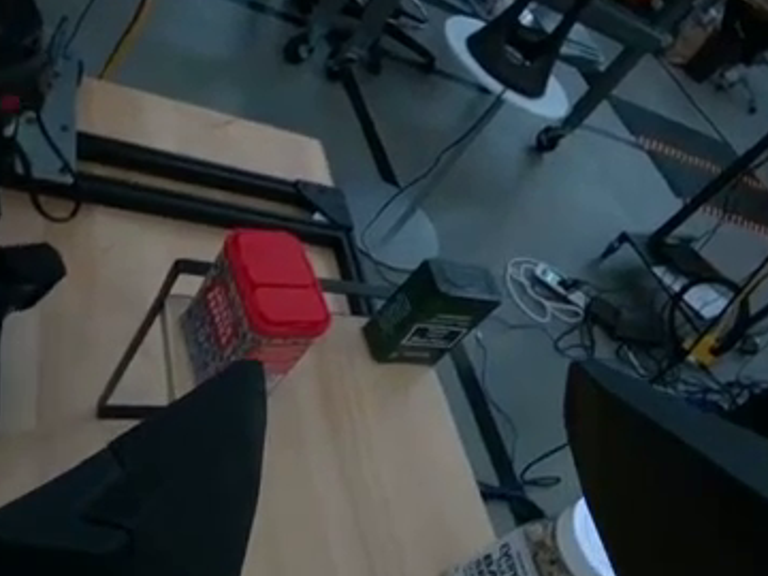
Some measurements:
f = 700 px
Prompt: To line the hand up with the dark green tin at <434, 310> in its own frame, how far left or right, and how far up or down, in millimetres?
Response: 43 millimetres to the right; 124 millimetres down

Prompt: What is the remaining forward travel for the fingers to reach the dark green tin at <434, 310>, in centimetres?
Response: 31.2 centimetres

